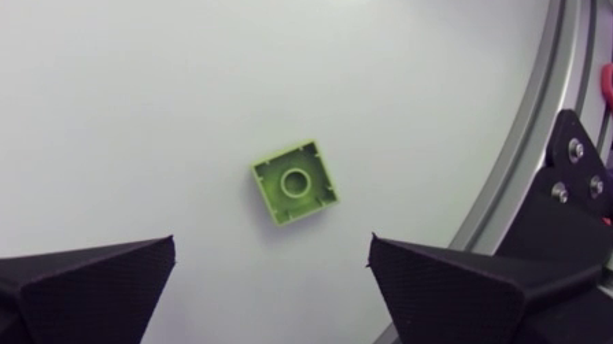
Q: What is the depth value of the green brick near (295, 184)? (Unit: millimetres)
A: 145 millimetres
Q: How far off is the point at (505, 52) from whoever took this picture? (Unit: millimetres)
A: 166 millimetres
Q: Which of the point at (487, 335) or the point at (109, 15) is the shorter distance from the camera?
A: the point at (487, 335)
